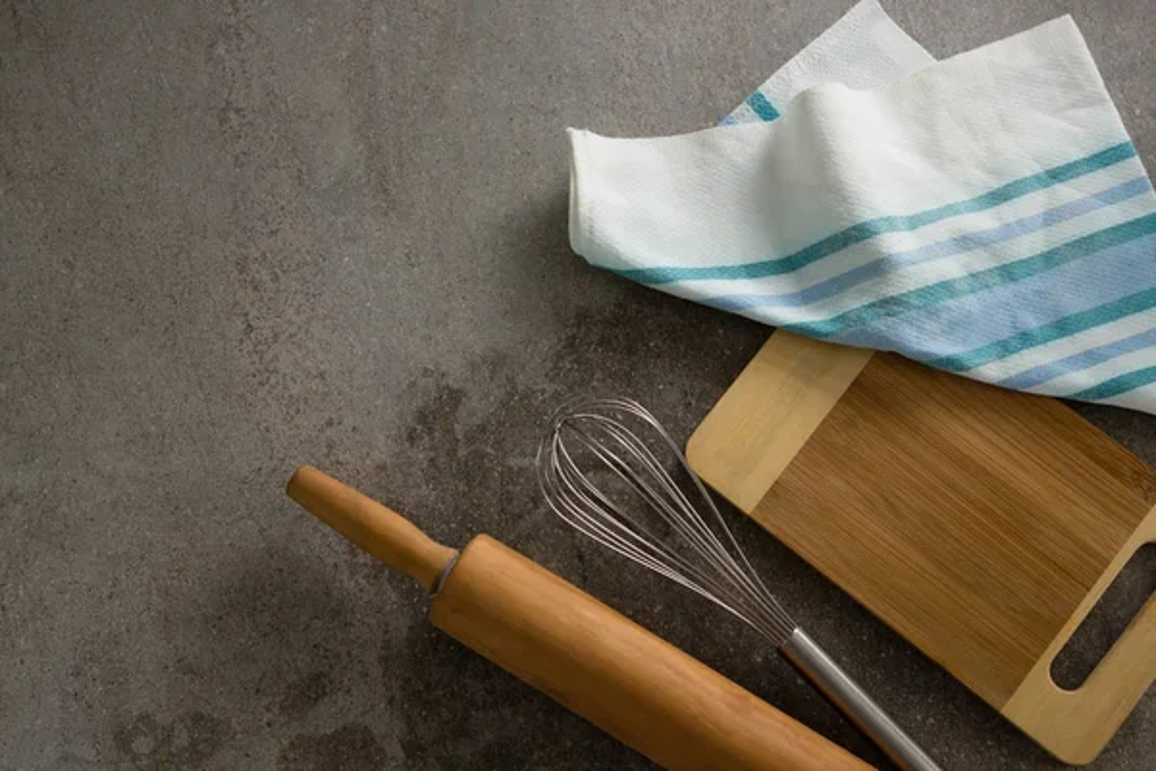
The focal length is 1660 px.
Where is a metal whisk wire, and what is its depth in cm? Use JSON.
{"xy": [657, 502], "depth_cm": 93.1}
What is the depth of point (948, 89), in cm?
92.7
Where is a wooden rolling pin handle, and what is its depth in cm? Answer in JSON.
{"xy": [370, 527], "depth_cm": 85.3}
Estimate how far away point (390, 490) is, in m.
0.946
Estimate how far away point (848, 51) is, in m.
0.964
